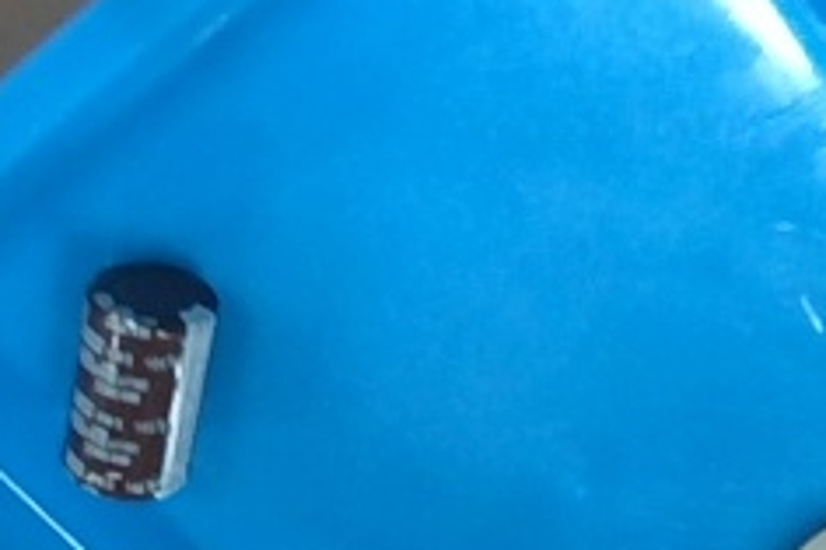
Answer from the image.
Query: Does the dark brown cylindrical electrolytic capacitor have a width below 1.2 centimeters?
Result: no
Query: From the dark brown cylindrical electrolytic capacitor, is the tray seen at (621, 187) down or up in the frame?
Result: up
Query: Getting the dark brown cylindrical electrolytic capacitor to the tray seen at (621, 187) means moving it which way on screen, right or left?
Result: right
